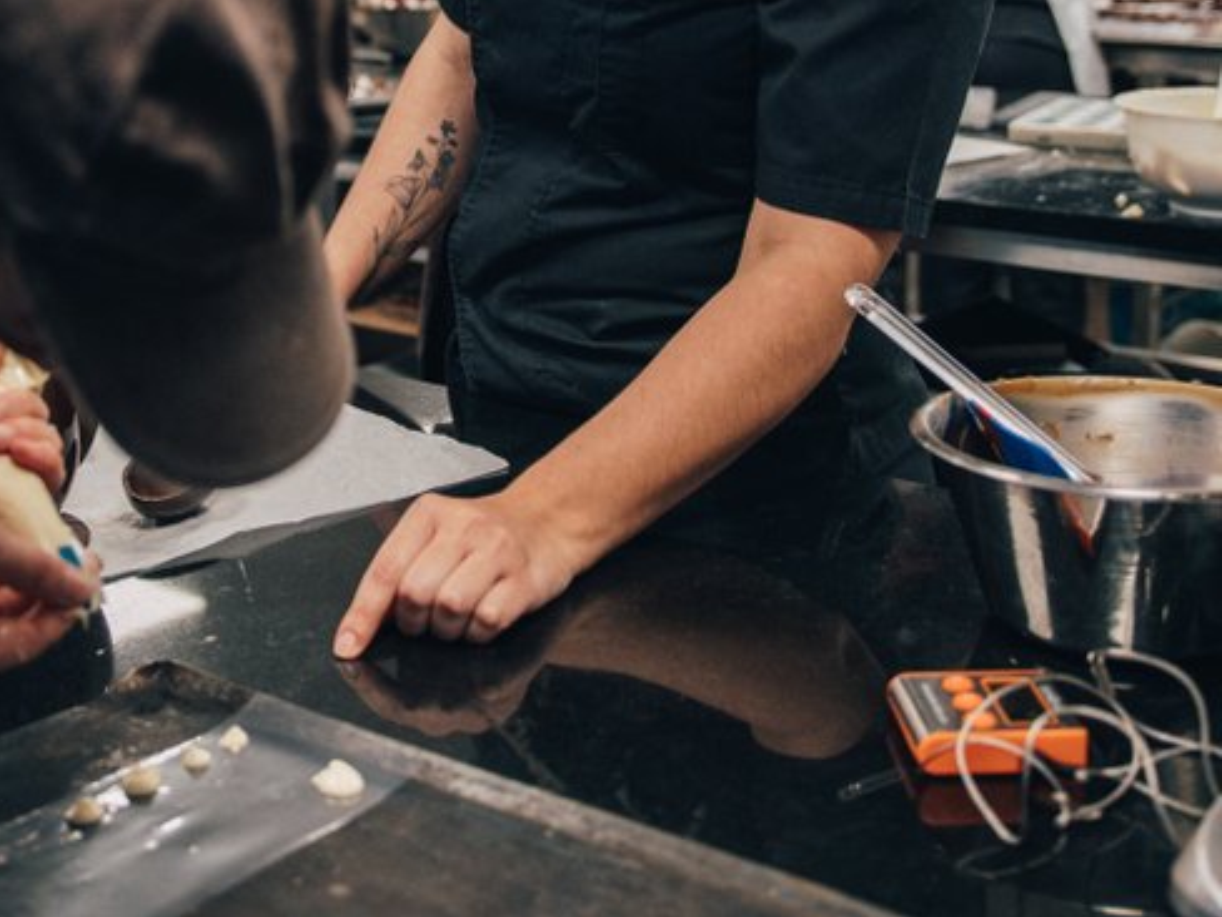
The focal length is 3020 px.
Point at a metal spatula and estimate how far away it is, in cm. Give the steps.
Location: (975, 394)
Opposite edges: (845, 286), (1095, 484)
Apparent size = sqrt((1095 - 845)^2 + (484 - 286)^2) = 319 px
Physical size ≈ 16.5 cm
Depth = focal length * physical size / apparent size = 3020 * 16.5 / 319 = 156.2 cm
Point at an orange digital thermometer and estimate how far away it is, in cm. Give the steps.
Location: (985, 720)
Opposite edges: (890, 707), (1088, 735)
Apparent size = sqrt((1088 - 890)^2 + (735 - 707)^2) = 200 px
Physical size ≈ 9.5 cm
Depth = focal length * physical size / apparent size = 3020 * 9.5 / 200 = 143.4 cm
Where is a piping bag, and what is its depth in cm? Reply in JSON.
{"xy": [16, 484], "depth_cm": 160.9}
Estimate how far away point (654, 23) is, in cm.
190.6
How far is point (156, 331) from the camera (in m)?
1.199
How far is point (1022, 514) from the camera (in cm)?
153.6
